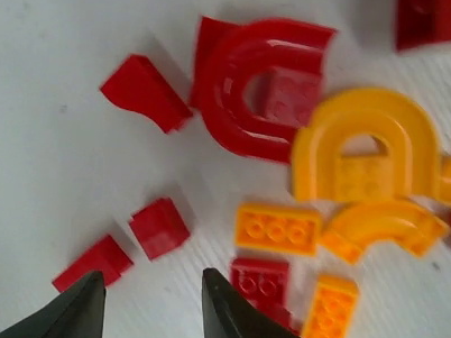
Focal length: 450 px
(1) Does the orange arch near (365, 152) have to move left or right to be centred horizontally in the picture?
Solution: Left
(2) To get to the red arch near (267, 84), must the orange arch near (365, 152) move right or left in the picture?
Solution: Left
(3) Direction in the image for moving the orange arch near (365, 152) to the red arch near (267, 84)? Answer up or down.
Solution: Up
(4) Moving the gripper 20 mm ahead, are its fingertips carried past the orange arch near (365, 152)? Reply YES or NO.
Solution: NO
